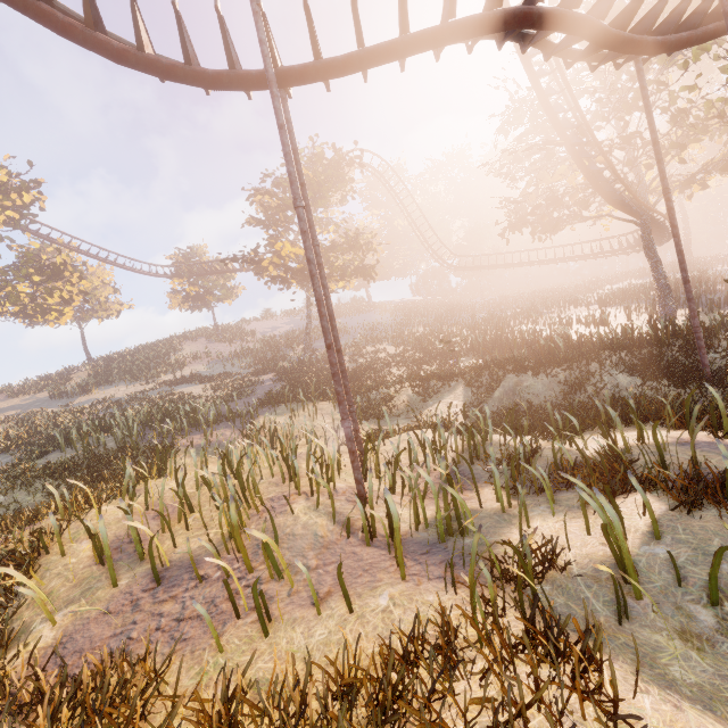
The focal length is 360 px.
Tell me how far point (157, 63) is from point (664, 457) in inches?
460

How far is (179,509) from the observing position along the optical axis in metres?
7.33

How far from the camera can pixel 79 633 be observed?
4.68 meters

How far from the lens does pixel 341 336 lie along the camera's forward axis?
39.6 metres

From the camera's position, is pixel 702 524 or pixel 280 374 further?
pixel 280 374

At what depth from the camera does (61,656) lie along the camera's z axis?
14.4 ft

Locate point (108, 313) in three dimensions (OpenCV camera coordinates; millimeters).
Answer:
(-29531, -5854, 42094)

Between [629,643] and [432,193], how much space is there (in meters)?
65.5

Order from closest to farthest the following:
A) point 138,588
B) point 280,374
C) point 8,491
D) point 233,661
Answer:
point 233,661 < point 138,588 < point 8,491 < point 280,374

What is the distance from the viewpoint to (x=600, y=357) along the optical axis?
12.8 m

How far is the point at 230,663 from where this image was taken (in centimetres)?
380

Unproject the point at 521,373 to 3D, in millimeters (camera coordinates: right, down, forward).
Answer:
(5799, 356, 13398)

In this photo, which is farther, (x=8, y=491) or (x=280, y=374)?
(x=280, y=374)

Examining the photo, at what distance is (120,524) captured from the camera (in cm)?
730

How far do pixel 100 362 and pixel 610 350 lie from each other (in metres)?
46.3

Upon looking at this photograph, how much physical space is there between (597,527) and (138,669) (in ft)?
19.1

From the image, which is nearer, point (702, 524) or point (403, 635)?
point (403, 635)

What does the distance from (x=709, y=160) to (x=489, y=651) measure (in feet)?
99.3

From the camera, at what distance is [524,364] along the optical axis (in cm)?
1502

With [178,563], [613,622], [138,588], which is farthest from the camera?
[178,563]

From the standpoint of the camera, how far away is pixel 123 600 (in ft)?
16.7

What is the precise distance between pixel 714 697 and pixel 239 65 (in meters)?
11.3

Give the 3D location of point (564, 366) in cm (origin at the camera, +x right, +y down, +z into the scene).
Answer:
(733, 10, 1329)
